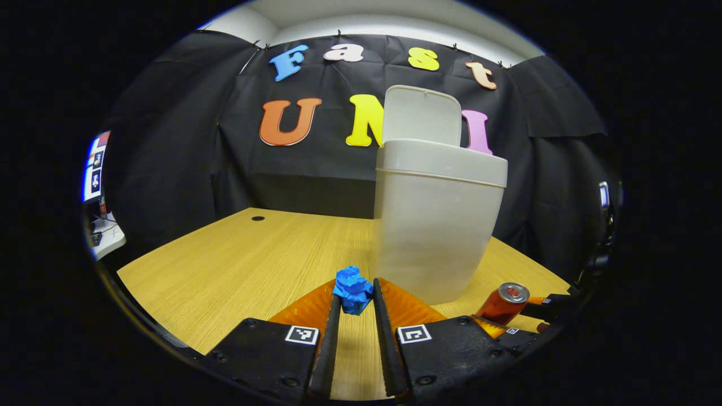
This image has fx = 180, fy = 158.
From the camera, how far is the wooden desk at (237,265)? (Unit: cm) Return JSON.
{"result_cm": 30.3}
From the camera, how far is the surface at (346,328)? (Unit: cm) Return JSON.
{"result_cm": 20.3}
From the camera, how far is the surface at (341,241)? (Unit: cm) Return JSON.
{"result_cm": 50.0}
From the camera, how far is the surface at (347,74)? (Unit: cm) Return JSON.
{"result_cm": 67.4}
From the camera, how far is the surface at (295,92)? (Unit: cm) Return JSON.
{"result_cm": 69.3}
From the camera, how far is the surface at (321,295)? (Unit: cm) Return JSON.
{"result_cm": 10.9}
